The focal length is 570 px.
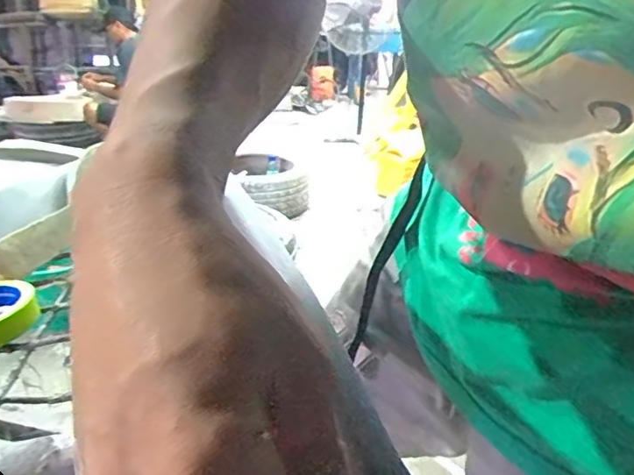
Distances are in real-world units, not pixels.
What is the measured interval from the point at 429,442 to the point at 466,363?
20.5 centimetres

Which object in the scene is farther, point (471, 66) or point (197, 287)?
point (471, 66)

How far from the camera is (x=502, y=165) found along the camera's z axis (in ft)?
0.975

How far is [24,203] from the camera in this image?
0.497 m

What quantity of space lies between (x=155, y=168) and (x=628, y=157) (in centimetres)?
17.5

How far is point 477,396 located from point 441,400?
0.094 meters

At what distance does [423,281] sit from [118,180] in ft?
0.988

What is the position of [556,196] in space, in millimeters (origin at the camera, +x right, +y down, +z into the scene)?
(103, -18, 253)

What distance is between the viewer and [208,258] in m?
0.161

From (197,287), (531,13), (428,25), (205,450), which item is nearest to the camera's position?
(205,450)

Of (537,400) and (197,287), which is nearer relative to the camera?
(197,287)

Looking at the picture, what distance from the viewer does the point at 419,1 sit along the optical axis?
26.4 centimetres

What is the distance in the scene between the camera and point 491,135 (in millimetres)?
292

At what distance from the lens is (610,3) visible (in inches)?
7.25

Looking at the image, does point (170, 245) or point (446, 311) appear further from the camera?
point (446, 311)

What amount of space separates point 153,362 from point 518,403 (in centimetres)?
28.6

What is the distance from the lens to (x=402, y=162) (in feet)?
9.619

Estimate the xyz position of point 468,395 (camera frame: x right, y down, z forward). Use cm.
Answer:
(10.4, 10.9, 39.9)

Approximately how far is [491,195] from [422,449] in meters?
0.362

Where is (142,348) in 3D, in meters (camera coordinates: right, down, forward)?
(-0.045, 0.029, 0.145)

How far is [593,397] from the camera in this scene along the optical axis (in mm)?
327

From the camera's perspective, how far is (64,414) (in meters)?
1.514

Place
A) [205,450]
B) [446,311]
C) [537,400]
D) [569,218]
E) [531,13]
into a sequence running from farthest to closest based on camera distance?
1. [446,311]
2. [537,400]
3. [569,218]
4. [531,13]
5. [205,450]
